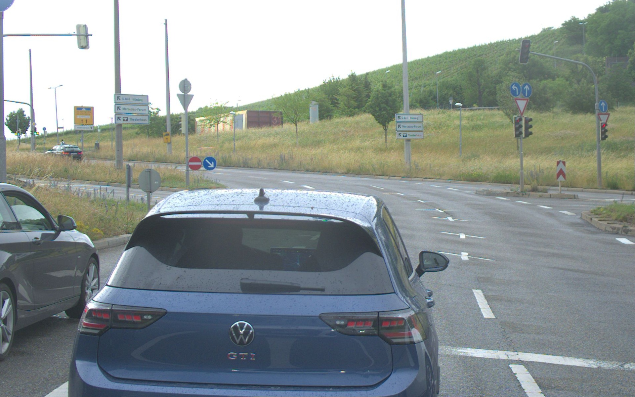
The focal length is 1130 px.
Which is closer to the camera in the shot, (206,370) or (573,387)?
(206,370)

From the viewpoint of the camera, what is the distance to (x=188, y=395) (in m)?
4.79

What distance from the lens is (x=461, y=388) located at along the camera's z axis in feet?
27.7

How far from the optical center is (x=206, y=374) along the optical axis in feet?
15.7

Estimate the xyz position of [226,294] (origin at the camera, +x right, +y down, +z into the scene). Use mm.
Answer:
(-387, 429, 4905)

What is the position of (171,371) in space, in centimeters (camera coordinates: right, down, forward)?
(-61, 74, 480)

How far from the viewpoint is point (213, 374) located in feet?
15.8

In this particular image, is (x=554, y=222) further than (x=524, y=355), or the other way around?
(x=554, y=222)

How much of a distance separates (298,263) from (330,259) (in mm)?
161

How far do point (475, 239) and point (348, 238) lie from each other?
19681mm

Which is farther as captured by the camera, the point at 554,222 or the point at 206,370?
the point at 554,222

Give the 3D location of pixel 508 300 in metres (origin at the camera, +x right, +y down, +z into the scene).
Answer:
(2.45, 1.34, 14.38)

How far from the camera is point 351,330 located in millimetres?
4794

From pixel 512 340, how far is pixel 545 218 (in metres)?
19.9

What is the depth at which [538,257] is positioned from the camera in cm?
2072

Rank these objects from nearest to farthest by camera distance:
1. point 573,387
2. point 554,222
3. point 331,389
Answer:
point 331,389 < point 573,387 < point 554,222

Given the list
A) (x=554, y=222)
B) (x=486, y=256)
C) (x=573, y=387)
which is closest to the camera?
(x=573, y=387)

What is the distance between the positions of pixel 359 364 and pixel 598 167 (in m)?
54.6

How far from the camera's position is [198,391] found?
15.7 ft

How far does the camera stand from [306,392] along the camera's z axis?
4742 mm

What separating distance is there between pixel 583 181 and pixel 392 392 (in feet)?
164

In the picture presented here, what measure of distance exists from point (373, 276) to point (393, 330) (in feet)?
0.98

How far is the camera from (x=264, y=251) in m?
5.04
